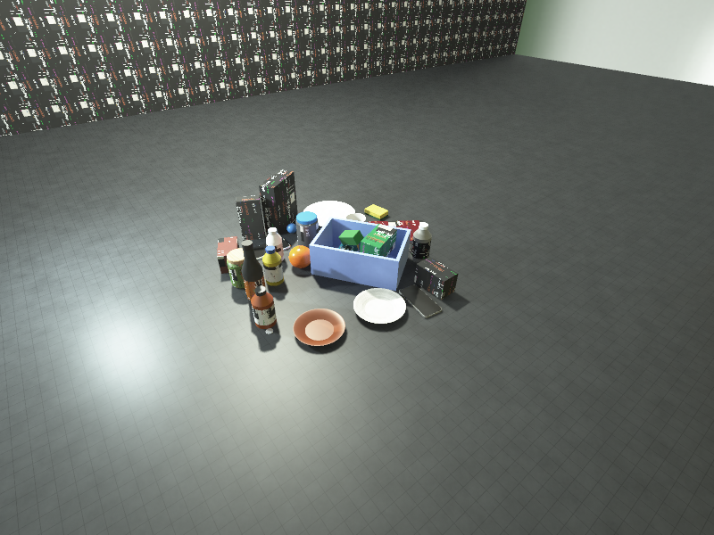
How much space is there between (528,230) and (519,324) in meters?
0.578

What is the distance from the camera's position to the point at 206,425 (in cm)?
91.1

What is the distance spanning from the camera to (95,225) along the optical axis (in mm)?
1619

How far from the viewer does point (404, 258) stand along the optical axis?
136.2 cm

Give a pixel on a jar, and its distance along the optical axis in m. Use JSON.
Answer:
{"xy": [306, 227], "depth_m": 1.428}

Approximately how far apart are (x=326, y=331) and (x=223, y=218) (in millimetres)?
805

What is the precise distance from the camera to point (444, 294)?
126.1 cm

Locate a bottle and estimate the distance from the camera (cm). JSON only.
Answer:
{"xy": [263, 308], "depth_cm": 111.1}

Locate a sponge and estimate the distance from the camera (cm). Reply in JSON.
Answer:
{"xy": [376, 212], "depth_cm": 166.9}

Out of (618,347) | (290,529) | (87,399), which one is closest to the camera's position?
(290,529)

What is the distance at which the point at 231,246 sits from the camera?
1.373 meters

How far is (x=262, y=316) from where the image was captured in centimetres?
112.6

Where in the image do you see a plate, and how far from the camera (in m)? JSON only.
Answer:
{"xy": [379, 305], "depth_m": 1.238}

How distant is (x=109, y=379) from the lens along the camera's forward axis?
1011mm

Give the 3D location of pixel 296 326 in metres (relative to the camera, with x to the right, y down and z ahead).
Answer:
(-0.174, 0.172, 1.145)

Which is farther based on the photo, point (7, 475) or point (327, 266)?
point (327, 266)

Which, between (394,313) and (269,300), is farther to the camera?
(394,313)

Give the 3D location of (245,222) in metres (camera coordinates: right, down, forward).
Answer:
(-0.419, -0.170, 1.490)

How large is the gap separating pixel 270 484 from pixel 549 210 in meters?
1.555

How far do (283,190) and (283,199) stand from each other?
0.035 metres

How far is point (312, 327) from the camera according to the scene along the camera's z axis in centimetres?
115.8
